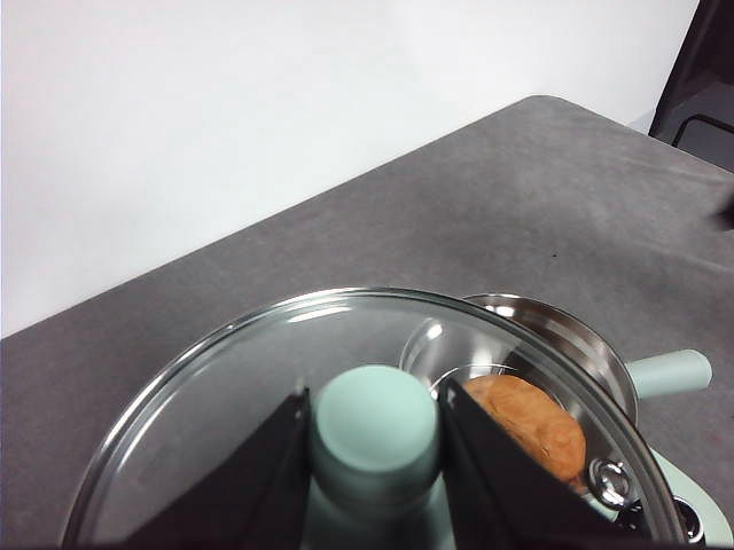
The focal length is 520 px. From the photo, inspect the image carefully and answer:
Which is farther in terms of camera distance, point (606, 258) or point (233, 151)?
point (606, 258)

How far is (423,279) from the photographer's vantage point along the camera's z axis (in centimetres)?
62.0

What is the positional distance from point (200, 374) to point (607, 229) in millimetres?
642

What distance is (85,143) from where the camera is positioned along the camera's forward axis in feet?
1.603

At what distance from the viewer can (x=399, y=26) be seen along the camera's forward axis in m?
0.665

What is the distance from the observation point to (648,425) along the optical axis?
0.492 m

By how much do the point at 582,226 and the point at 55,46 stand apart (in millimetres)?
616

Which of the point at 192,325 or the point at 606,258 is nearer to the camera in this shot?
the point at 192,325

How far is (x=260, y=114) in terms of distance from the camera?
0.600 metres

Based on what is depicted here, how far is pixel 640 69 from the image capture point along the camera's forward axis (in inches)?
48.48

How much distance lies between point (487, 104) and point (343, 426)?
34.38 inches

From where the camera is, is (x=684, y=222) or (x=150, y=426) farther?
(x=684, y=222)

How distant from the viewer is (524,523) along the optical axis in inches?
2.76

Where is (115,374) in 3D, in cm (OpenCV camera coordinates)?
(-25.5, 9.7, 51.2)

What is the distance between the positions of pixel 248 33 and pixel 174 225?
8.90 inches

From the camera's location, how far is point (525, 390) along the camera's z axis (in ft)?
0.584

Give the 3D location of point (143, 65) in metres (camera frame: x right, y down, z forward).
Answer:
(-0.215, -0.195, 0.485)
